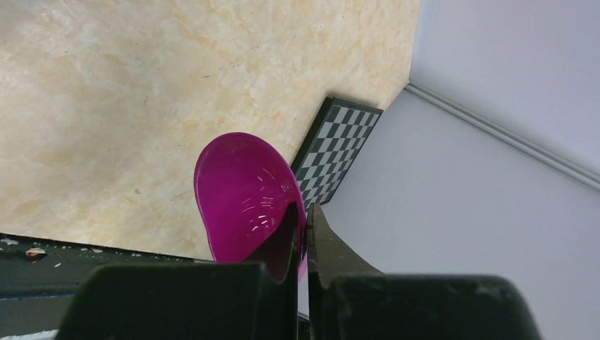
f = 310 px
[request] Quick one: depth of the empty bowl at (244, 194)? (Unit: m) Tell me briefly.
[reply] The depth of the empty bowl at (244, 194) is 0.156 metres.
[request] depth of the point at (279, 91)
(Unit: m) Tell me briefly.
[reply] From the viewpoint of this photo, the point at (279, 91) is 0.461 metres away.
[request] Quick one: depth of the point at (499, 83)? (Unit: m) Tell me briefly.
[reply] Looking through the camera, the point at (499, 83) is about 0.744 metres away.
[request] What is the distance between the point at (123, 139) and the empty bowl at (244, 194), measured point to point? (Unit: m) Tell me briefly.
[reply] The Euclidean distance from the point at (123, 139) to the empty bowl at (244, 194) measures 0.216 metres.
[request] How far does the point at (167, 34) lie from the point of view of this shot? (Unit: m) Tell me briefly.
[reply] Measured from the camera, the point at (167, 34) is 0.278 metres away.
